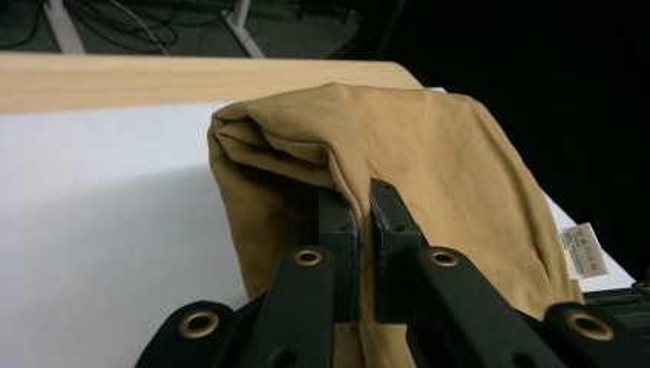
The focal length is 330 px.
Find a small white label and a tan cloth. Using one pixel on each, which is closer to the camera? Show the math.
Small white label: at (583, 252), depth ≈ 16.4 cm
Tan cloth: at (330, 135), depth ≈ 9.4 cm
Compare the depths: 9.4 < 16.4
Closer: tan cloth
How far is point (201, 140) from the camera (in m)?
0.284
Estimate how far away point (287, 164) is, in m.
0.106
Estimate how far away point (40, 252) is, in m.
0.187
